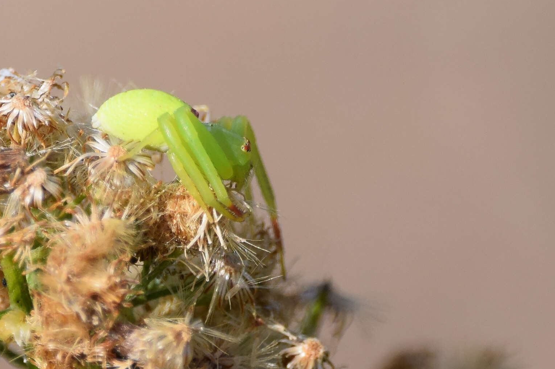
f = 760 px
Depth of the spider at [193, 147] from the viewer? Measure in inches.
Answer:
Maybe 1.6 in.
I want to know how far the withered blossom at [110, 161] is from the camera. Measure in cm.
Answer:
Its depth is about 3.5 cm.
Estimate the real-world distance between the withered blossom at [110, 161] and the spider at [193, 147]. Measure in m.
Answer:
They're about 0.007 m apart.
